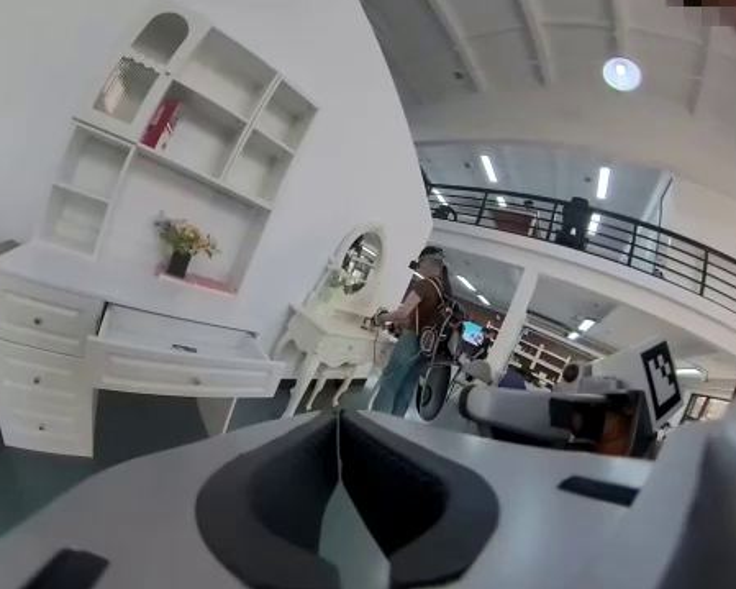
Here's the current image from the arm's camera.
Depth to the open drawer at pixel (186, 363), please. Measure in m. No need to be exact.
0.55

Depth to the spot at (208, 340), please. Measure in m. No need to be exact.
0.85

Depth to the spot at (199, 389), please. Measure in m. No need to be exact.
0.59

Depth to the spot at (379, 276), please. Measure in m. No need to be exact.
2.28

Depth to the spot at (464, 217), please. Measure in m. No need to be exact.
4.86

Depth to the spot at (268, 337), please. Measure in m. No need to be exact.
1.69

